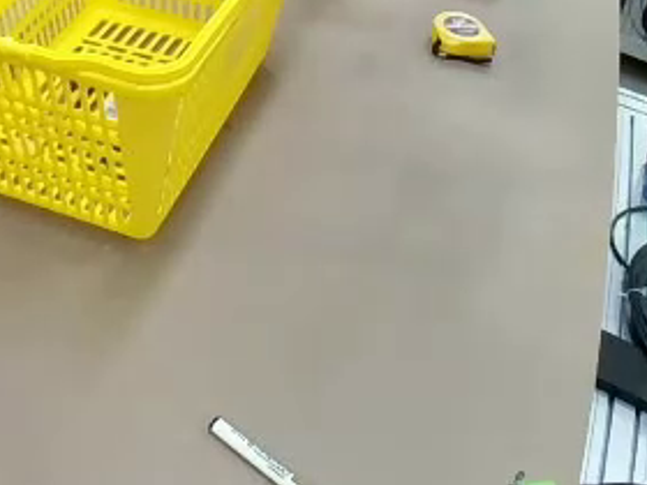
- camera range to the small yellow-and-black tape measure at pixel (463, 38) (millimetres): 845
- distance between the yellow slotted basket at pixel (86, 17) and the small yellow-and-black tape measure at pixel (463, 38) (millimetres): 386
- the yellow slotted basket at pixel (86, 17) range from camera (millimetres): 797
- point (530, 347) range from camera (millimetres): 615
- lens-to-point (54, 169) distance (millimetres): 574
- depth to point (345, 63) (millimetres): 818
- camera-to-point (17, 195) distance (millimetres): 622
